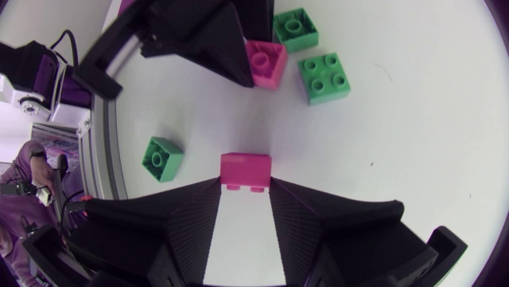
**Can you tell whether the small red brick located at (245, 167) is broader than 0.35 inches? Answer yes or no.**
Yes

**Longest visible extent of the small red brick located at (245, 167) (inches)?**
1.2

